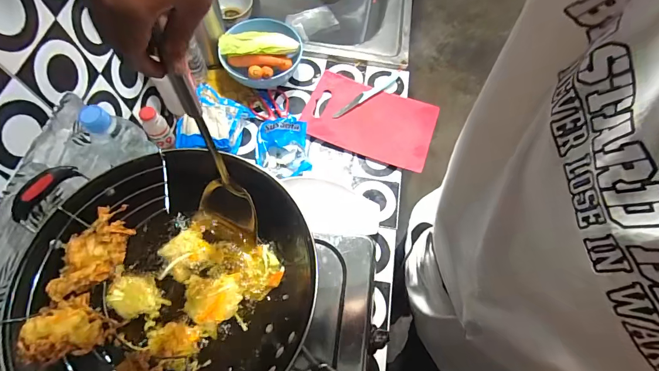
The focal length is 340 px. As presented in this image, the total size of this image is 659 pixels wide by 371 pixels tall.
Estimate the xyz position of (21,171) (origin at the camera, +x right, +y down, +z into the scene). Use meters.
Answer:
(-0.371, -0.017, 0.408)

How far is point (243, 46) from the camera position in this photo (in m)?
0.716

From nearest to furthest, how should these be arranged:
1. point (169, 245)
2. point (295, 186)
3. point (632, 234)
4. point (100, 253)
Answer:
1. point (632, 234)
2. point (100, 253)
3. point (169, 245)
4. point (295, 186)

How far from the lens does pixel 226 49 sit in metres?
0.716

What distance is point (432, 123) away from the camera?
74.8cm

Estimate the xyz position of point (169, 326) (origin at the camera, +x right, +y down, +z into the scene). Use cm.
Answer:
(-19.2, 16.8, 40.5)

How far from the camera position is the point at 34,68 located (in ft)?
1.417

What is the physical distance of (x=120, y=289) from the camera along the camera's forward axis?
41.9 cm

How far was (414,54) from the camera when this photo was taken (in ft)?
6.525

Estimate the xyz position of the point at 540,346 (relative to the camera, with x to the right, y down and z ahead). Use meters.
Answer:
(0.175, 0.133, 0.280)

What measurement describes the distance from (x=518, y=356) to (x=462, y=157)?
0.190 meters

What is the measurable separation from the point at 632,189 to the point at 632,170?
0.011m

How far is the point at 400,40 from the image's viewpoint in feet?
2.820

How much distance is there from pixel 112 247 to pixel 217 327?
150mm

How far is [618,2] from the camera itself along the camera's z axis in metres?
0.213

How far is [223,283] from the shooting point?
1.395 ft

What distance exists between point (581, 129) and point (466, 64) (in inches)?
79.43

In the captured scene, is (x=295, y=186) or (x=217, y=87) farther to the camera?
(x=217, y=87)

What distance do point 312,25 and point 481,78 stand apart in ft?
4.858

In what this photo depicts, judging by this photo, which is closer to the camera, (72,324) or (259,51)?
(72,324)

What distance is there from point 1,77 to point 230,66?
40.0cm

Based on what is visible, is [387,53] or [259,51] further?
[387,53]

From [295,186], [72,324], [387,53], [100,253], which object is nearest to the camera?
[72,324]
